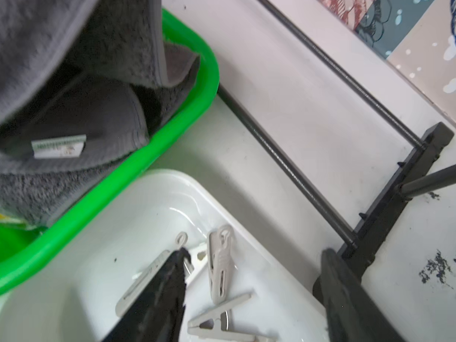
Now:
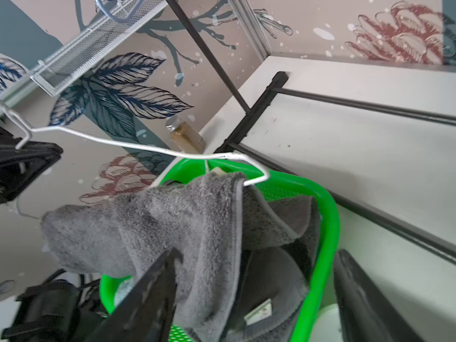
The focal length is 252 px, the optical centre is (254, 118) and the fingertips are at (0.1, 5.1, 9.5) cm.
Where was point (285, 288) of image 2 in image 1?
[113, 132]
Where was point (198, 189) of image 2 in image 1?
out of view
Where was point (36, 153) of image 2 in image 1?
out of view
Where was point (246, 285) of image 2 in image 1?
[55, 110]
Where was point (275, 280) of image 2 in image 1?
[103, 120]
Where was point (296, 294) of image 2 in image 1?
[127, 143]
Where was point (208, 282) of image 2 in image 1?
out of view
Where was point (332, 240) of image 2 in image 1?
[196, 111]
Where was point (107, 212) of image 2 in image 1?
out of view
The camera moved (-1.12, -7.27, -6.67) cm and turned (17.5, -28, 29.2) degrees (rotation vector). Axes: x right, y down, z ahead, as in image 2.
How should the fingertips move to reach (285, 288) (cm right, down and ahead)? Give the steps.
In image 1: (113, 132)
Lens distortion: small, but non-square pixels can throw off triangulation
Depth ≈ 28.6 cm
Right of the camera ≈ 3.5 cm
Down from the camera ≈ 18.0 cm
Offset = (right, down, depth) - fingertips = (3.5, 18.0, 28.6) - (0.1, 5.1, 9.5) = (3.4, 12.9, 19.1) cm
Between the fingers? no
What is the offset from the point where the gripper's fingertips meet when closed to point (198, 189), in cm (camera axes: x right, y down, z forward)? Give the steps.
In image 1: out of view, so can't triangulate
Depth ≈ 22.2 cm
Right of the camera ≈ -4.9 cm
Down from the camera ≈ 5.9 cm
Offset = (right, down, depth) - fingertips = (-4.9, 5.9, 22.2) - (0.1, 5.1, 9.5) = (-5.0, 0.8, 12.7) cm
Between the fingers? no
